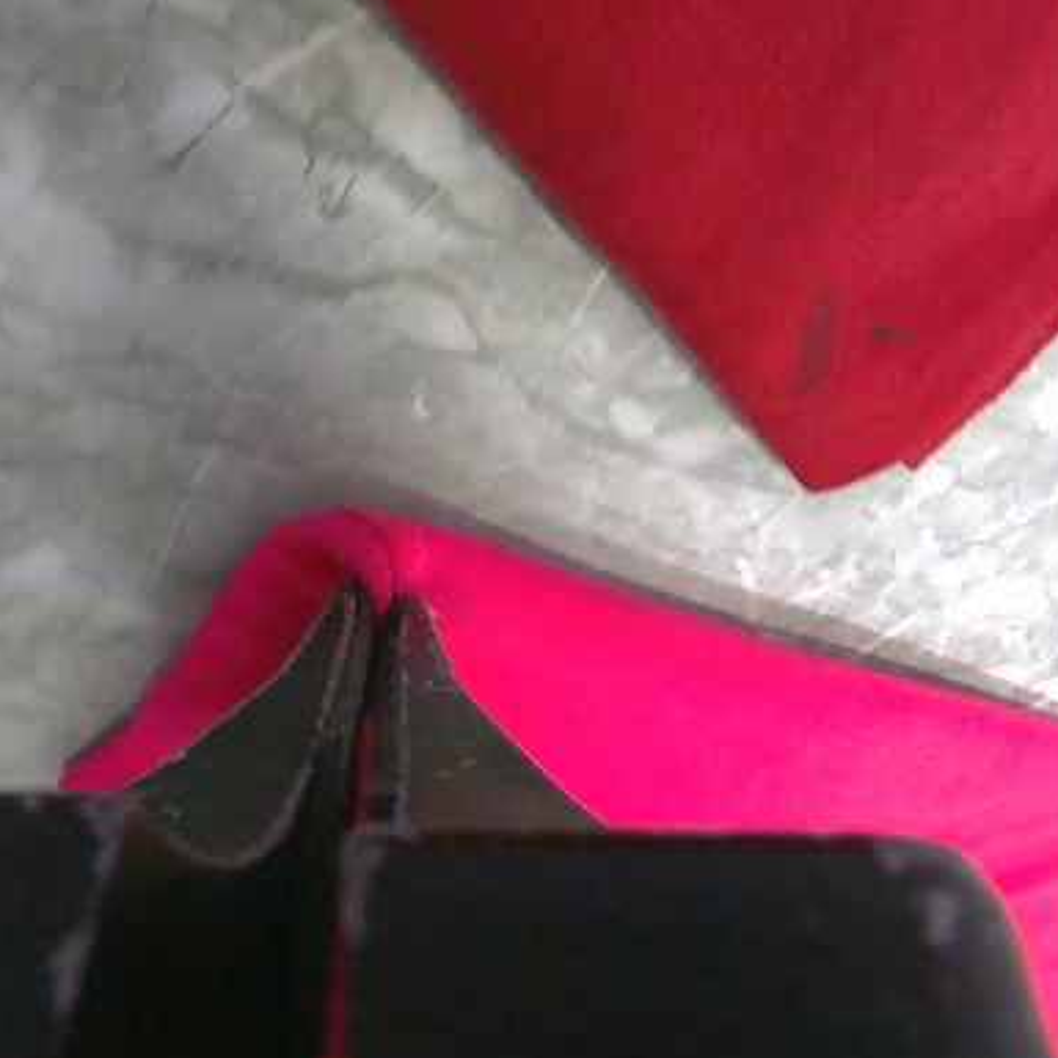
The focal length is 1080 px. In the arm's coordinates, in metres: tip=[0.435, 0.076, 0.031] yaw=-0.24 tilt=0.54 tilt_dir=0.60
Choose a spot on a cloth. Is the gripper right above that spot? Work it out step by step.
Cloth: pixel (869, 84)
Where the gripper would land: (365, 583)
Offset right in the image ≈ 0.059 m
Offset up in the image ≈ 0.069 m
Image right, in the arm's axes = (cos(yaw), sin(yaw)) = (cos(-0.24), sin(-0.24)) = (0.971, -0.238)
Image up, in the arm's axes = (-sin(yaw), cos(yaw)) = (0.238, 0.971)
Move = offset right * image right + offset up * image up = 0.059 * (0.971, -0.238) + 0.069 * (0.238, 0.971) = (0.074, 0.053) m
New position = tip + move = (0.435, 0.076) + (0.074, 0.053) = (0.509, 0.129) m
Length of the move = sqrt(0.074^2 + 0.053^2) = 0.091 m
Lined up (within 0.02 m)? 0.091 >= 0.02, so no
